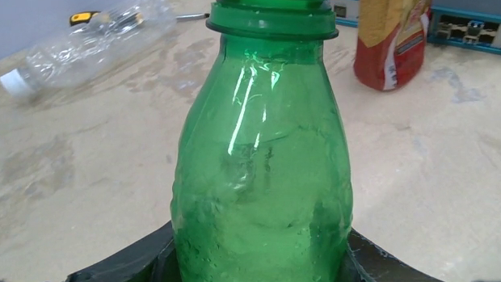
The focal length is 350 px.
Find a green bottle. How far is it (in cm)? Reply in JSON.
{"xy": [261, 204], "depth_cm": 8.2}
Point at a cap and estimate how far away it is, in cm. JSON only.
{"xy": [11, 80], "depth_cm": 39.2}
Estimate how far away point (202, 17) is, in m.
0.491
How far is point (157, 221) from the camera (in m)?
0.303
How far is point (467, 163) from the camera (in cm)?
30.0
